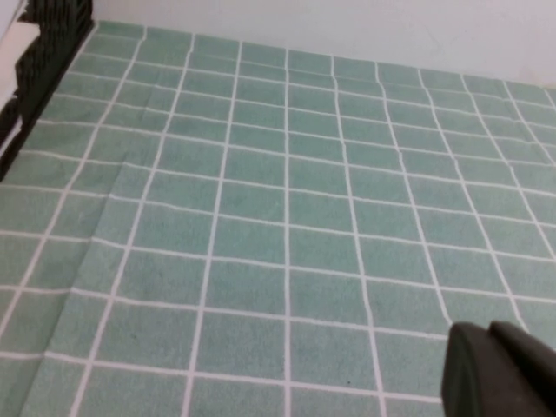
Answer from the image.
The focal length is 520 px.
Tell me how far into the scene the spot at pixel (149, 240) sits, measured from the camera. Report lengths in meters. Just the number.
0.323

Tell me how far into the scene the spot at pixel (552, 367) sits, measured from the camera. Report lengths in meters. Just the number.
0.091

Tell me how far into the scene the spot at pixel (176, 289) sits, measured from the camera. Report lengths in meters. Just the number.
0.299

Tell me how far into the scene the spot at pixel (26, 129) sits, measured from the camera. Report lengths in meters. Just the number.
0.383

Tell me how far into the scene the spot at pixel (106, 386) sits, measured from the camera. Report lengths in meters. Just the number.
0.248

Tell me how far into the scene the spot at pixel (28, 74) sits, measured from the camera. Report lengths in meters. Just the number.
0.383

